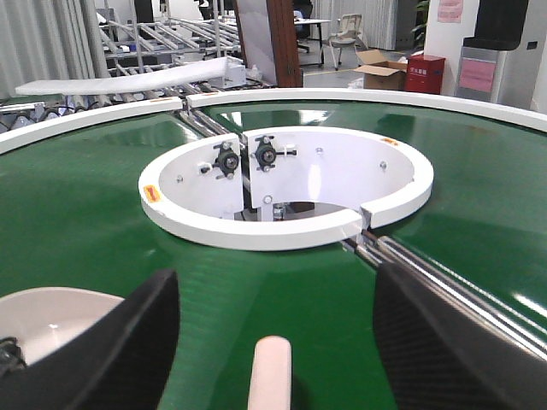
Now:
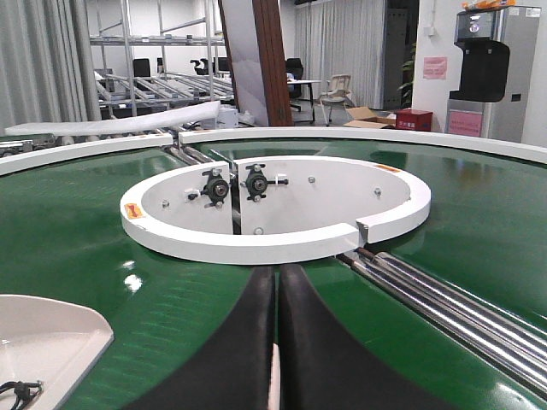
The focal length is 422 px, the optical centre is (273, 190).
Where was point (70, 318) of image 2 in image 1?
[106, 306]
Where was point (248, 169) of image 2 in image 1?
[257, 141]
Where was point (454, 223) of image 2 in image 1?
[454, 203]
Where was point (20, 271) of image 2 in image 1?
[54, 254]
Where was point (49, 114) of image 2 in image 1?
[56, 70]
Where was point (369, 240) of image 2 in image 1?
[372, 225]
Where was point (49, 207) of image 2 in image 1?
[71, 184]
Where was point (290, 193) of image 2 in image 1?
[298, 163]
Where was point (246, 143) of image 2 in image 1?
[255, 106]
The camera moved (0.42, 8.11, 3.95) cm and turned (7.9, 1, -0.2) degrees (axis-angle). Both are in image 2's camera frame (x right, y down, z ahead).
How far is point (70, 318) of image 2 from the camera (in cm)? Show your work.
Same point in image 1: (106, 306)
Lens distortion: small
Without the rotation = (106, 306) rotated by (-7.9, -1, 0.2) degrees = (88, 372)
Disparity in y = 372 − 318 = 54 px
Pixels from centre = 372 − 190 = 182 px
Depth = (focal length × move down − pixels from centre × move ahead) / disparity = (422 × 8.11 − 182 × 3.95) / 54 = (3422.42 − 718.9) / 54 = 2703.52 / 54 = 50.1 cm
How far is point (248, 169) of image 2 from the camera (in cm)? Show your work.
Same point in image 1: (257, 141)
Lens distortion: small
Without the rotation = (257, 141) rotated by (-7.9, -1, 0.2) degrees = (250, 199)
Disparity in y = 199 − 169 = 30 px
Pixels from centre = 199 − 190 = 9 px
Depth = (focal length × move down − pixels from centre × move ahead) / disparity = (422 × 8.11 − 9 × 3.95) / 30 = (3422.42 − 35.55) / 30 = 3386.87 / 30 = 112.9 cm
